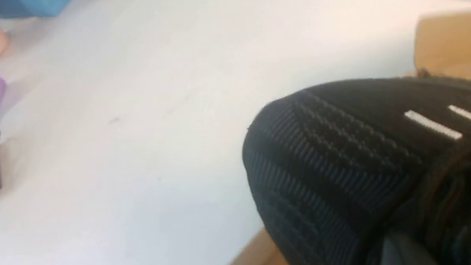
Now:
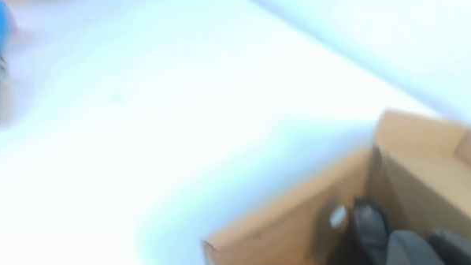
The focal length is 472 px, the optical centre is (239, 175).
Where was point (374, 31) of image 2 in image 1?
out of view
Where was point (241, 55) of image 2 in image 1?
[225, 17]
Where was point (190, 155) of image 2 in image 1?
[199, 153]
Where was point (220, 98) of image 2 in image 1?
[215, 75]
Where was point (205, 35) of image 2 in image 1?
[181, 11]
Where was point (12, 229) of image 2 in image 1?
out of view
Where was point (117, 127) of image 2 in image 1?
[114, 149]
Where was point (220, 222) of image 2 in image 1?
[252, 223]
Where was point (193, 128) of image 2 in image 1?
[194, 121]
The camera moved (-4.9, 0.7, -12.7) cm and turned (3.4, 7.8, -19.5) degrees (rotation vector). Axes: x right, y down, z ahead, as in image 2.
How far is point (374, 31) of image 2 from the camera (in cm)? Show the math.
Same point in image 1: out of view, so can't triangulate
Estimated depth: about 76.1 cm
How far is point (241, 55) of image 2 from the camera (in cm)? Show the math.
Same point in image 1: (225, 17)
Lens distortion: small
Without the rotation = (225, 17) rotated by (-3.4, -7.8, 19.5) degrees = (211, 40)
Shift in x = 211 - 241 = -30 px
Pixels from centre = 211 - 239 = -28 px
Depth = (focal length * move right - pixels from centre * move ahead) / shift = (472 * (-4.9) - (-28) * (-12.7)) / (-30) = (-2312.8 - 355.6) / (-30) = -2668.4 / (-30) = 88.9 cm
